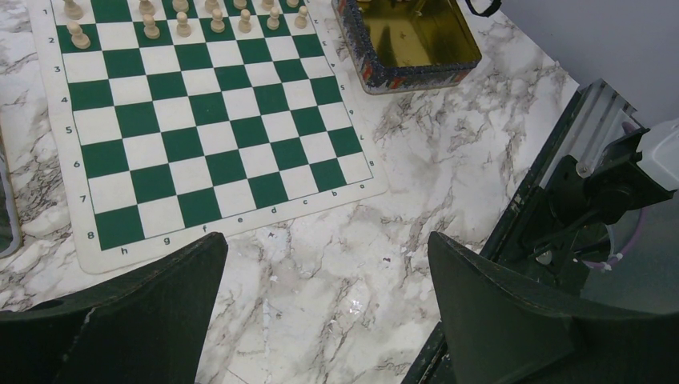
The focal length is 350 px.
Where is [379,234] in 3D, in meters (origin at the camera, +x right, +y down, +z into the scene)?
(0.044, 0.045, 0.415)

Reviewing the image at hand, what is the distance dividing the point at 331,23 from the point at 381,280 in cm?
36.2

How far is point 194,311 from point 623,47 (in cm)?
77.0

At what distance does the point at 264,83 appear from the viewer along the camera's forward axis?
0.430m

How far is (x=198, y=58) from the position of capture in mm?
413

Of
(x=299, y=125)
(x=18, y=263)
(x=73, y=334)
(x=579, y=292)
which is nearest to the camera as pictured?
(x=73, y=334)

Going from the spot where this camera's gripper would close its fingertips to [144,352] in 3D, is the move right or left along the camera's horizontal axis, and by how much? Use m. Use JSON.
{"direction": "left", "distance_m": 0.043}

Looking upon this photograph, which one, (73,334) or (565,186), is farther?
(565,186)

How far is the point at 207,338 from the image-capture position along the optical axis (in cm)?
32.7

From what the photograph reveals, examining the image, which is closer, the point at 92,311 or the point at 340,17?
the point at 92,311

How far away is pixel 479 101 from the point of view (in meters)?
0.539

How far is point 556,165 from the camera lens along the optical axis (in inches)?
21.58

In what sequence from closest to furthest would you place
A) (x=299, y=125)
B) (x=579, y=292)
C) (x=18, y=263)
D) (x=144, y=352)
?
(x=144, y=352)
(x=18, y=263)
(x=299, y=125)
(x=579, y=292)

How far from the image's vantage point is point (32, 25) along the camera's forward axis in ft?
1.206

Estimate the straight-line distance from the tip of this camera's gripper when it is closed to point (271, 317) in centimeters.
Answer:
23.5

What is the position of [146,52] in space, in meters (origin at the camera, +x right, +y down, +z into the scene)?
(-0.227, -0.166, 0.396)

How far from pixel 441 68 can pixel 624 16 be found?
1.183 ft

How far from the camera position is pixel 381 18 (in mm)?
526

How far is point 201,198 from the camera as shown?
364 millimetres

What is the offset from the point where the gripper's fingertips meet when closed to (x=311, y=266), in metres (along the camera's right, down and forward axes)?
(-0.026, 0.057, 0.229)

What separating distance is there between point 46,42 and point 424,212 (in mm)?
466

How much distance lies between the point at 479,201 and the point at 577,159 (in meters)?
0.228

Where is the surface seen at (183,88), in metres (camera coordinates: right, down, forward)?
(-0.183, -0.124, 0.396)

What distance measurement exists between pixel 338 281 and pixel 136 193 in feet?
0.746

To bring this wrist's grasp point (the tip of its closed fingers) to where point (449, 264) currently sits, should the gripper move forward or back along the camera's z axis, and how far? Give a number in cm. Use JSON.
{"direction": "back", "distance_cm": 3.0}

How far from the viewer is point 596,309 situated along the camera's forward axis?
2.69 inches

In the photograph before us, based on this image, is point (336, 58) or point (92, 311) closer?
point (92, 311)
